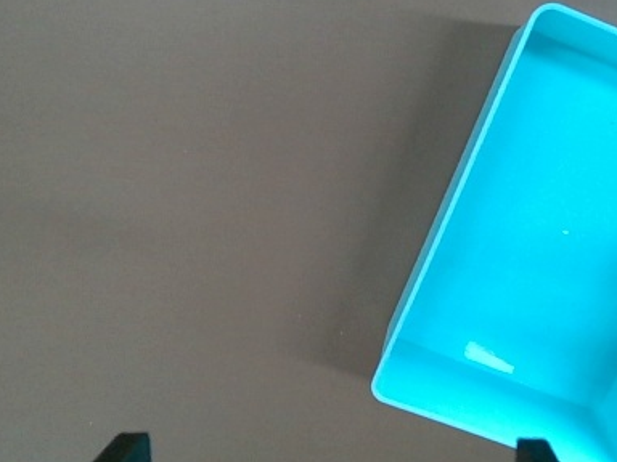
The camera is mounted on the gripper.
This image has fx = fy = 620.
From this vantage point, how far off is the spot at <410, 166>? 535 millimeters
depth of the spot at <0, 328> 640 millimeters
how far away is the spot at <338, 267> from the camera in this shot 571 millimeters
checking depth order, the spot at <608, 140> or the spot at <32, 448> nearer the camera? The spot at <608, 140>
the depth at the spot at <214, 111>? 547 millimeters
I'm wondering how far the spot at <214, 111> is from the spot at <608, 140>. 338 millimeters
